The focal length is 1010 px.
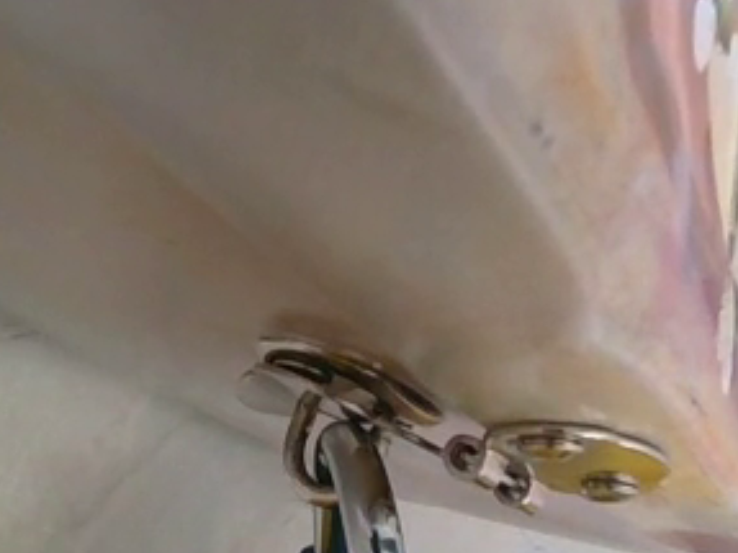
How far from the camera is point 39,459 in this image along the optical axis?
0.152m

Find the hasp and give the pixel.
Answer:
(338, 379)

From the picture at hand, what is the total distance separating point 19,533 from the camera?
151 mm

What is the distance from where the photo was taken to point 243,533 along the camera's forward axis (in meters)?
0.198

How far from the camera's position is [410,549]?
0.840 ft

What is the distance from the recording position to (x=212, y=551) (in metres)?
0.190

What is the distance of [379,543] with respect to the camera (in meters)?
0.078

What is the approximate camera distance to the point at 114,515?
16.7 centimetres

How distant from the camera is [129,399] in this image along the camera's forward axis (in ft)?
0.542
